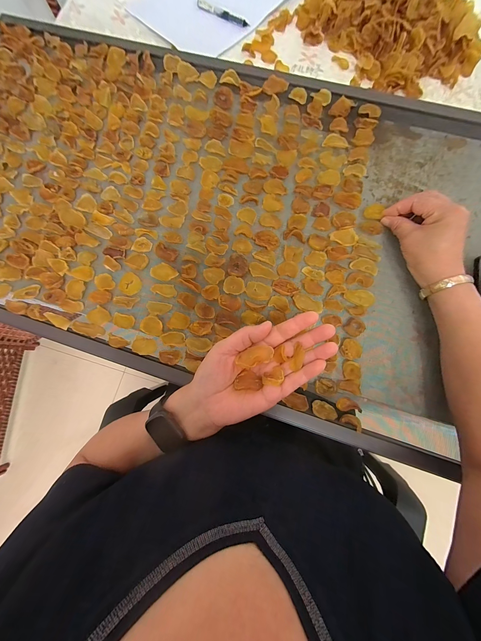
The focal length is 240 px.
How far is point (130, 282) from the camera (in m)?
0.337
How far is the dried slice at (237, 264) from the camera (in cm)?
33.7
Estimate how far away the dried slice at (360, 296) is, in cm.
32.9
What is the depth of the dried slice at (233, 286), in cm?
33.4
